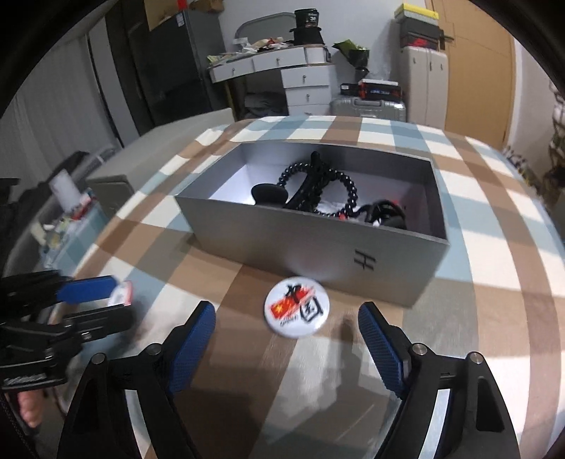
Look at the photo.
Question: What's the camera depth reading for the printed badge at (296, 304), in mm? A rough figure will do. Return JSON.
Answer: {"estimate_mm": 137}

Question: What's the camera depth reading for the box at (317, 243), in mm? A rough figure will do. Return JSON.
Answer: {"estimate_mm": 119}

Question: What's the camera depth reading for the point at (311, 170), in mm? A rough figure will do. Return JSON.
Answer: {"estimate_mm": 167}

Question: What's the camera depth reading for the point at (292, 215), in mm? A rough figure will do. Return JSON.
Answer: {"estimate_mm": 112}

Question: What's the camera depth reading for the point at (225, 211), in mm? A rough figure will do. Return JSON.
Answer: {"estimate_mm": 133}

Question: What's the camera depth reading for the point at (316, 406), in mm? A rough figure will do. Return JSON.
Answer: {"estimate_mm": 97}

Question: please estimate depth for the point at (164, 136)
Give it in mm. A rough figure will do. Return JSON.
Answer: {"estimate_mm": 439}

